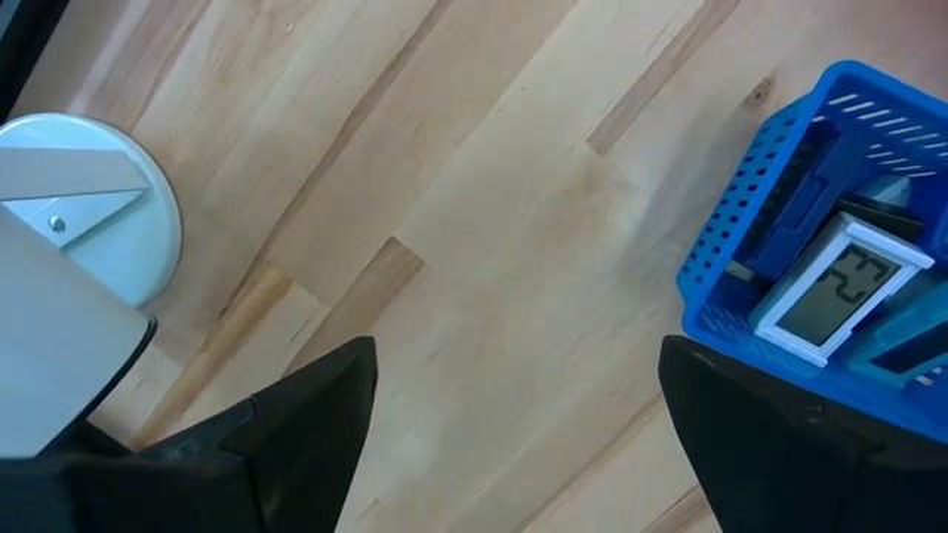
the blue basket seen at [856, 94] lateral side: Right.
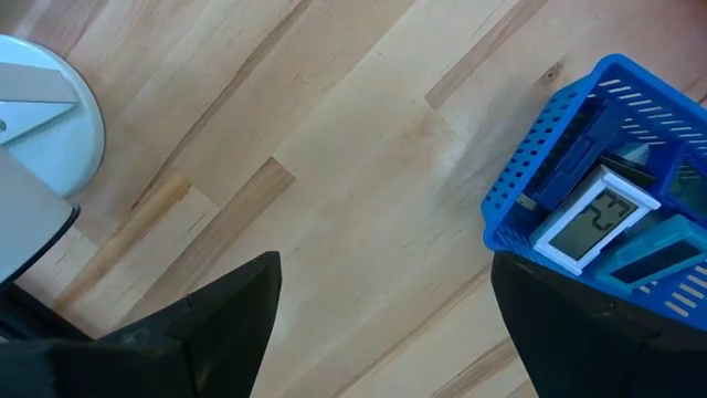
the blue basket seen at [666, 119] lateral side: Right.
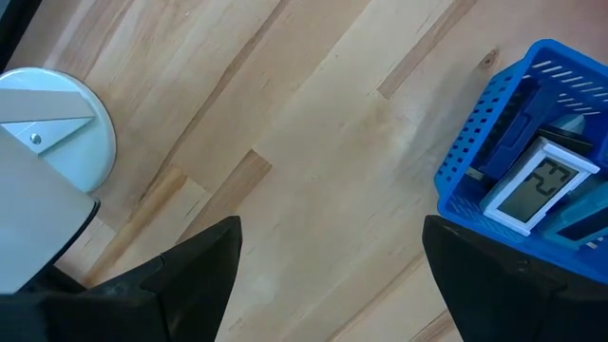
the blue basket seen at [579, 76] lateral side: Right.
